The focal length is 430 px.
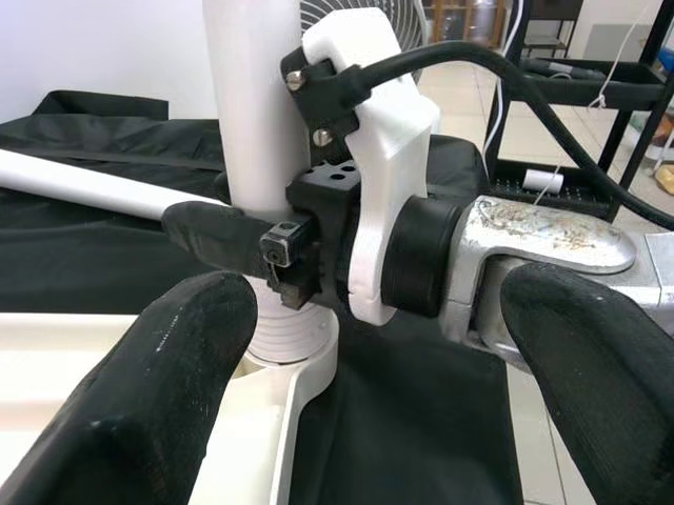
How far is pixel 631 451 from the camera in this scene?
0.063 meters

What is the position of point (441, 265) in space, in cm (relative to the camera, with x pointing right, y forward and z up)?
(3.7, 15.5, -0.5)

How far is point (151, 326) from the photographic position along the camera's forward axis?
6.9cm

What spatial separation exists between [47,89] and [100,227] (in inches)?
15.08

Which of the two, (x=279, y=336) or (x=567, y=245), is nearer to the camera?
(x=567, y=245)

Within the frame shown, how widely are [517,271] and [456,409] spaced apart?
0.127 m

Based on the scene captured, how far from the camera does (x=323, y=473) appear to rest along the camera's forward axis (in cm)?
18.6

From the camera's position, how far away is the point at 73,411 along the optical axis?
0.056 meters

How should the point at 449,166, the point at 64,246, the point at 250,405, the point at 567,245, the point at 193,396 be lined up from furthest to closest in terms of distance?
the point at 449,166 → the point at 64,246 → the point at 250,405 → the point at 567,245 → the point at 193,396

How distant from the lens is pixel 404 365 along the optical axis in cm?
22.9

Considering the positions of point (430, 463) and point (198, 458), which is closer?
point (198, 458)

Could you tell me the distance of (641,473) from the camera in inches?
2.36

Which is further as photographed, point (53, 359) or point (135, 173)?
point (135, 173)

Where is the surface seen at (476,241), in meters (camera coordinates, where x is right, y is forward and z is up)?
(0.048, 0.150, 0.003)

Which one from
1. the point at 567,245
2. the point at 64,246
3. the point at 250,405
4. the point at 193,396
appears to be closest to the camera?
the point at 193,396

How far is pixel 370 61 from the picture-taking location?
137 millimetres

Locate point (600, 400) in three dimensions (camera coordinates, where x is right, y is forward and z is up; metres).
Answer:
(0.043, 0.070, -0.025)

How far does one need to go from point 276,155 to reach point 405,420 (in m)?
0.136

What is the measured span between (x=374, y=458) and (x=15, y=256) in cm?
28.8

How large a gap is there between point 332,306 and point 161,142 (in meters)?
0.381

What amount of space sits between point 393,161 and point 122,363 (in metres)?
0.106

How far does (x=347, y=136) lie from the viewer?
14.3 centimetres

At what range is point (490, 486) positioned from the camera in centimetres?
17.8
